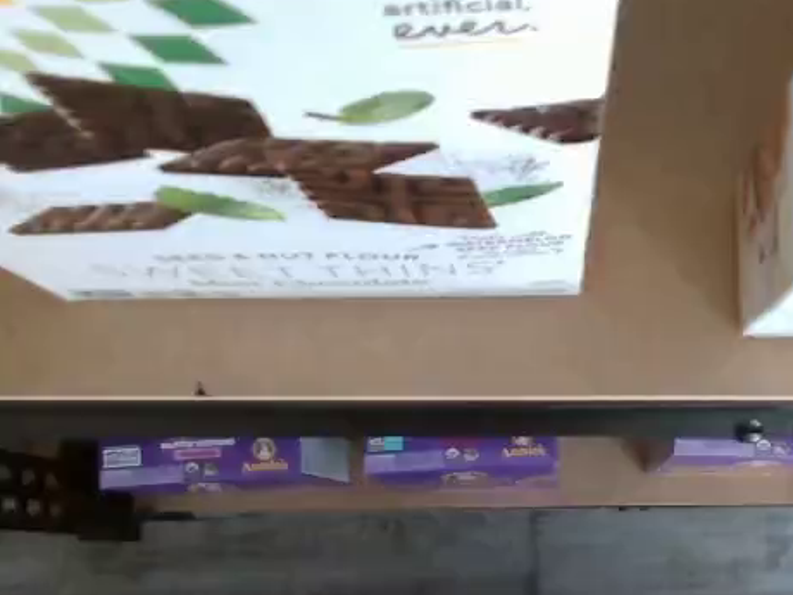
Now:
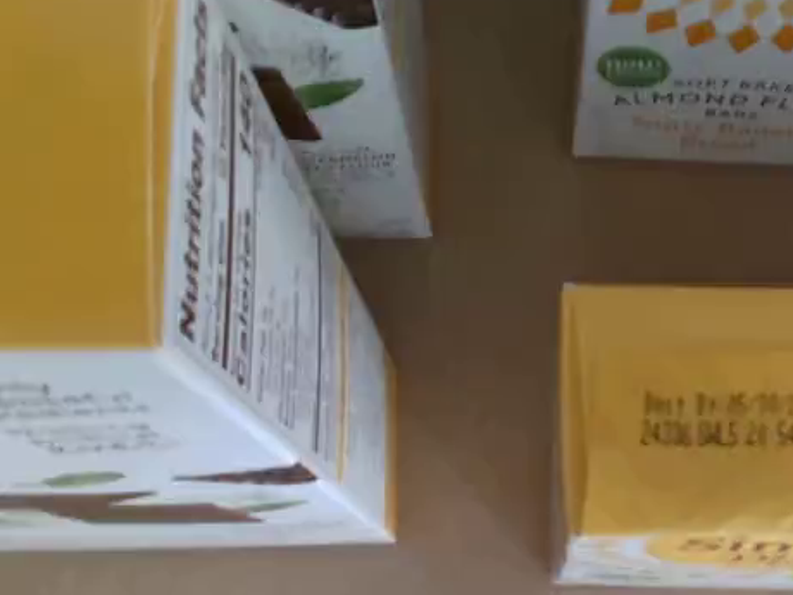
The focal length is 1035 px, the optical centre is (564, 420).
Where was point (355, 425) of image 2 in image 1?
hidden
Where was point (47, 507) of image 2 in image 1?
[308, 176]
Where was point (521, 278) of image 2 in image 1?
[705, 18]
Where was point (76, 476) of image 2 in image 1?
[384, 100]
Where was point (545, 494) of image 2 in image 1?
[733, 244]
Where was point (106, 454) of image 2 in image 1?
[446, 44]
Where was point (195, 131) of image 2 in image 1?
out of view
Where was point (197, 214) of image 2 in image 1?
out of view
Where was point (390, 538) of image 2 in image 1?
[581, 284]
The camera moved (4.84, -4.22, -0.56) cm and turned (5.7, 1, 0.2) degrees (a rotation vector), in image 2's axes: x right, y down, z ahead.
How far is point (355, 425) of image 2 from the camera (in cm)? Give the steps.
Match in image 1: hidden, so can't triangulate
Depth ≈ 23.2 cm
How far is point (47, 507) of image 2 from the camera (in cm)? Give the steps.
Match in image 1: (308, 176)
Lens distortion: small
Without the rotation = (308, 176) rotated by (-5.7, -1, -0.2) degrees = (293, 283)
Parallax in x = 293 − 47 = 246 px
Pixels from centre = 293 − 564 = -271 px
Depth = (focal length × move right − pixels from centre × move ahead) ÷ parallax = (1035 × 4.84 − (-271) × (-0.56)) ÷ 246 = (5009.4 − 151.76) ÷ 246 = 4857.64 ÷ 246 = 19.7 cm
